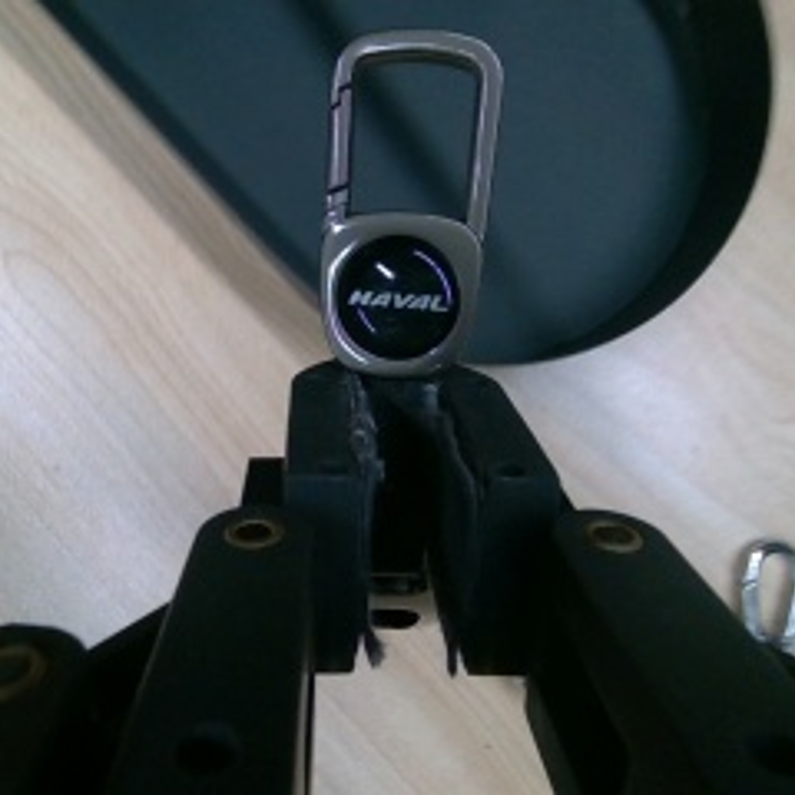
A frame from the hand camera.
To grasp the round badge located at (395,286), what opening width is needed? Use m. 0.016 meters
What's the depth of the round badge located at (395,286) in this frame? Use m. 0.092 meters
